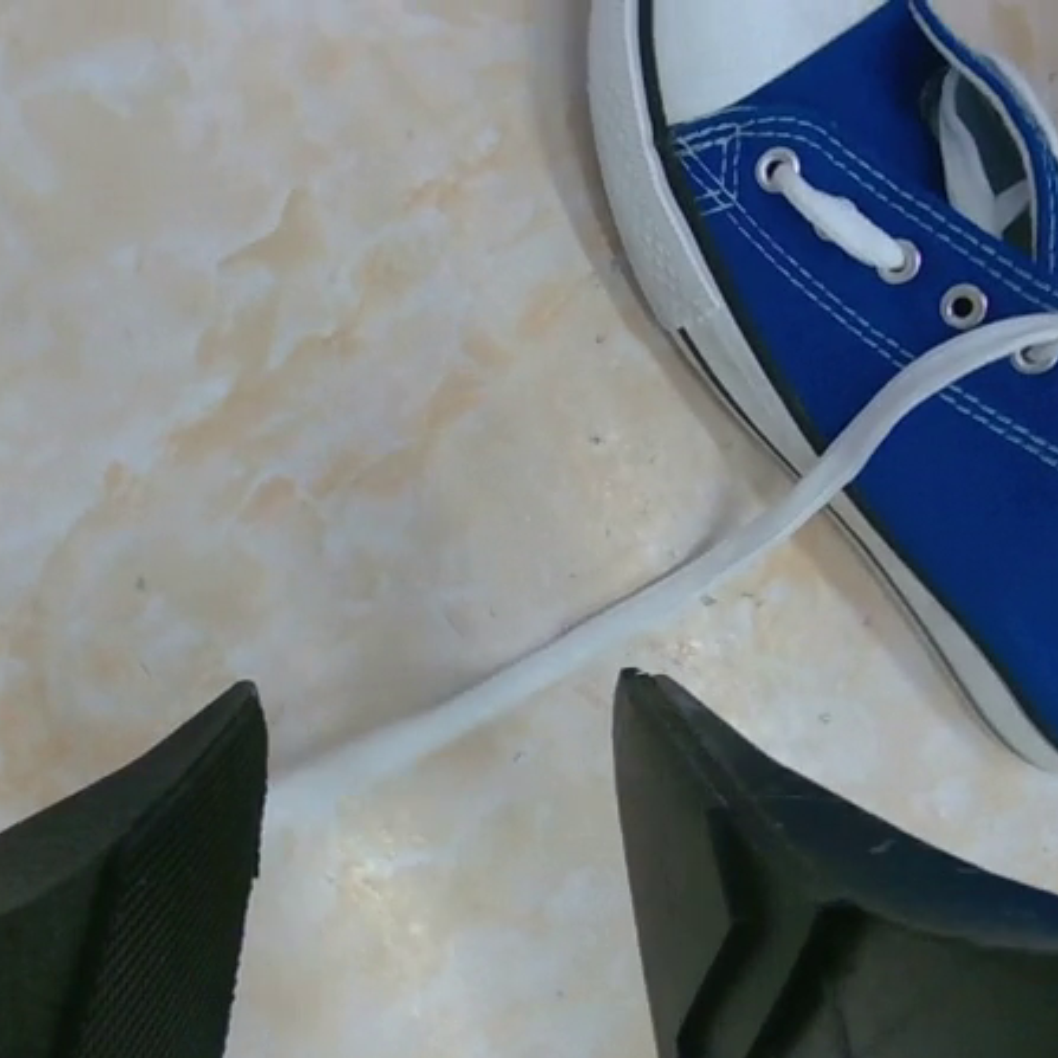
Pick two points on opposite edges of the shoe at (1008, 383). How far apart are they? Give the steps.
True size ≈ 16.5 cm
Edges: (1008, 65), (1008, 746)
Size in the image = 746 - 65 = 681 px
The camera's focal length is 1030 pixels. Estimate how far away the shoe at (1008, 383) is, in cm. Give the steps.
Depth = focal length · true size / size in the image = 1030 · 16.5 / 681 = 25.0 cm
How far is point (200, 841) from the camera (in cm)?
10.3
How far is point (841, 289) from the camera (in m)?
0.232
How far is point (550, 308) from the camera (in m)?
0.260
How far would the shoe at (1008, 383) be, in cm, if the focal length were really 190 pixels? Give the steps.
Depth = focal length · true size / size in the image = 190 · 16.5 / 681 = 4.6 cm
